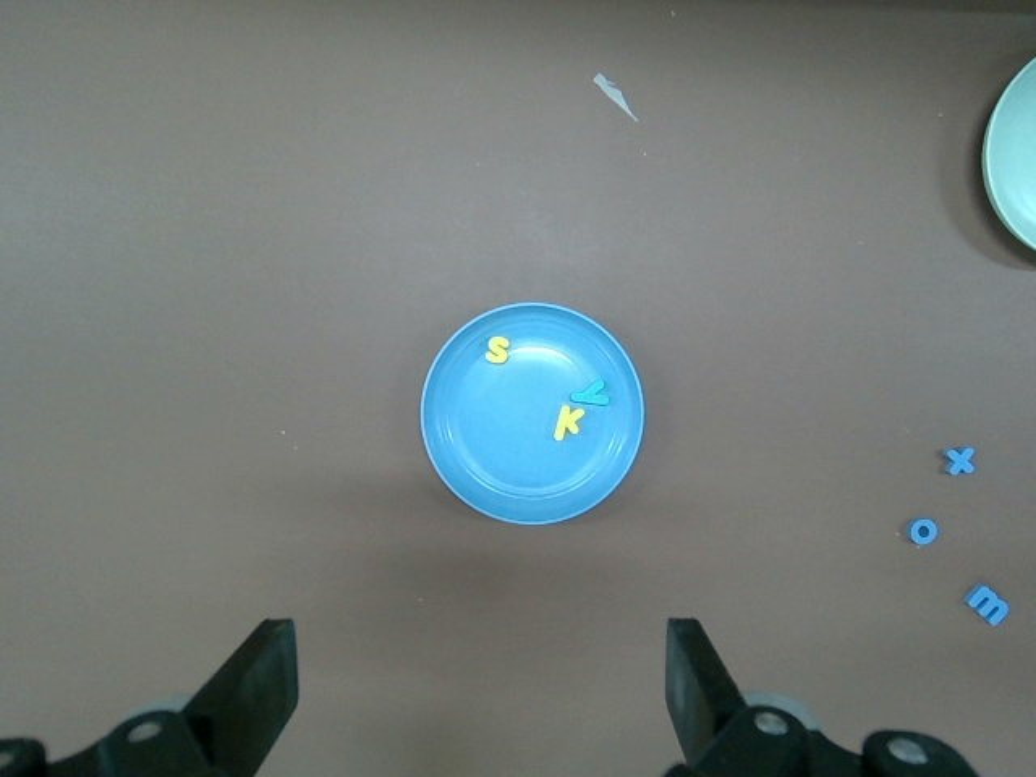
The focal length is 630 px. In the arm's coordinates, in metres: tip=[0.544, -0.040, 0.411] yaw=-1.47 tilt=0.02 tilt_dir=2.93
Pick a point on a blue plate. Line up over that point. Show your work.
Blue plate: pixel (534, 397)
Spot straight below the gripper: (515, 416)
Error right in the image ≈ 0.018 m
Error up in the image ≈ 0.017 m
Image right, in the arm's axes = (cos(yaw), sin(yaw)) = (cos(-1.47), sin(-1.47)) = (0.101, -0.995)
Image up, in the arm's axes = (-sin(yaw), cos(yaw)) = (0.995, 0.101)
Move = error right · image right + error up · image up = 0.018 · (0.101, -0.995) + 0.017 · (0.995, 0.101) = (0.019, -0.016) m
New position = tip + move = (0.544, -0.040) + (0.019, -0.016) = (0.563, -0.056) m
Distance to move = √(0.019² + (-0.016)²) = 0.025 m
Already lined up (within 0.02 m)? 0.025 ≥ 0.02, so no
